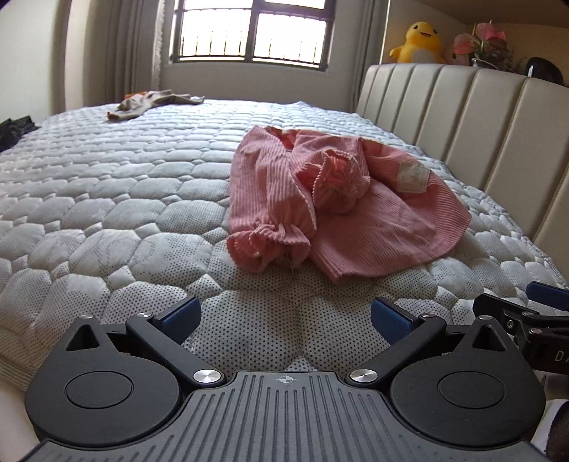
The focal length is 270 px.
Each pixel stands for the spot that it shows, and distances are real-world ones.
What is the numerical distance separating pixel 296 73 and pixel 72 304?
227.5cm

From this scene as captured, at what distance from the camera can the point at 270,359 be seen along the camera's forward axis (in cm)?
14.6

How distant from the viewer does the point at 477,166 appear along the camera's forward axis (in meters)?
0.506

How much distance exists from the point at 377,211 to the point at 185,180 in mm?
261

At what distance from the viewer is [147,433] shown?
0.038 m

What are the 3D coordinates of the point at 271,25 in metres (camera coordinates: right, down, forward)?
(-0.122, -1.770, 1.739)

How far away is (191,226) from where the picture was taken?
0.830 feet

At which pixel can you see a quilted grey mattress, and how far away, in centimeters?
[106, 185], 31.9 centimeters

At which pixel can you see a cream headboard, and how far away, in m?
[479, 117], 0.487 m

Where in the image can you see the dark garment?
(14,131)

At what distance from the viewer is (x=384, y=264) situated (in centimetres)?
22.1

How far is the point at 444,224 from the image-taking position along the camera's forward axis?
0.970ft

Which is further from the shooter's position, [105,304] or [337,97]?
[337,97]

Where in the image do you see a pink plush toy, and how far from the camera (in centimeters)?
(456, 49), 66.3 centimeters

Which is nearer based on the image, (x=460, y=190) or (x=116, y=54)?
(x=460, y=190)

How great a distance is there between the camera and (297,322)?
0.569ft

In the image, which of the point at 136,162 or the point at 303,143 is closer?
the point at 136,162

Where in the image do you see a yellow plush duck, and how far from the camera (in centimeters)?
(420,41), 97.8 centimeters

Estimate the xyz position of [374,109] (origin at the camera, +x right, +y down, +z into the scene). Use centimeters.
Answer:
(42.7, -60.0, 112.9)

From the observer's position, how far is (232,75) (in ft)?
6.223

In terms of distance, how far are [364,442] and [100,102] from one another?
256.3 centimetres

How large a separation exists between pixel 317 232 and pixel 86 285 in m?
0.203
